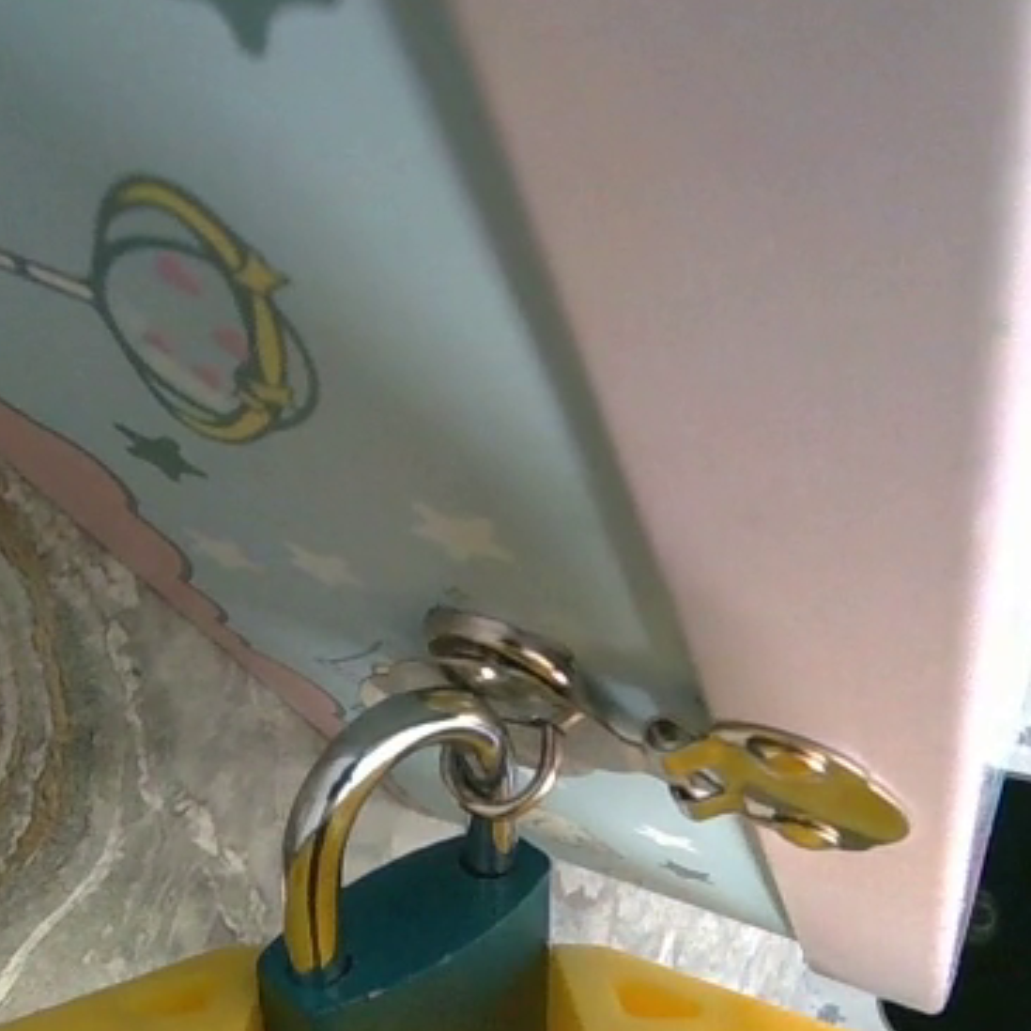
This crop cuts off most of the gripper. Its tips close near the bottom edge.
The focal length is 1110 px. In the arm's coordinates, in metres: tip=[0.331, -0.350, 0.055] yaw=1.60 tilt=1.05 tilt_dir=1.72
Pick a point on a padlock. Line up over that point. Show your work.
Padlock: pixel (404, 976)
Spot straight below the gripper: (412, 1006)
Gap right in the picture: about -0.009 m
Gap up in the picture: about 0.010 m
Picture right, in the arm's axes = (cos(yaw), sin(yaw)) = (cos(1.60), sin(1.60)) = (-0.029, 1.000)
Picture up, in the arm's axes = (-sin(yaw), cos(yaw)) = (-1.000, -0.029)
Move = gap right * picture right + gap up * picture up = -0.009 * (-0.029, 1.000) + 0.010 * (-1.000, -0.029) = (-0.010, -0.009) m
Goal = tip + move = (0.331, -0.350) + (-0.010, -0.009) = (0.321, -0.359) m
Distance to move = sqrt((-0.010)^2 + (-0.009)^2) = 0.013 m
Already lined up (within 0.02 m)? 0.013 < 0.02, so yes
